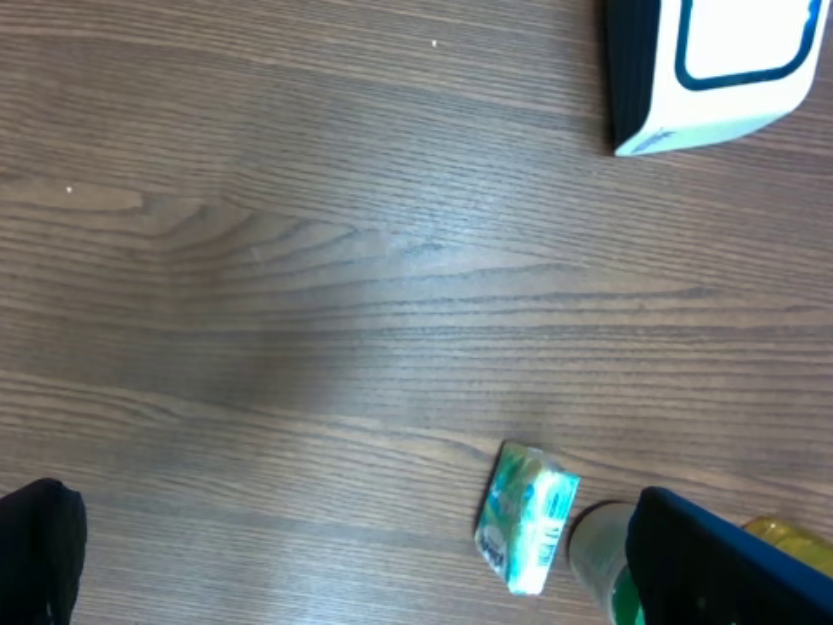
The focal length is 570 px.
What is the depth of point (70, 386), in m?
0.354
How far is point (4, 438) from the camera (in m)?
0.355
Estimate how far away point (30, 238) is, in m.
0.344
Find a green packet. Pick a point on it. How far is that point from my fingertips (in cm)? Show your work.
Where the fingertips would meet: at (343, 513), depth: about 9.5 cm
Green packet: at (533, 488), depth: about 32.5 cm
Forward = object depth - fingertip depth = 32.5 - 9.5 = 23.0 cm
Right of the fingertips: about 10.7 cm
Down from the fingertips: about 6.8 cm
Straight-line distance = sqrt(forward^2 + right^2 + down^2) = sqrt(23.0^2 + 10.7^2 + 6.8^2) = 26.3 cm
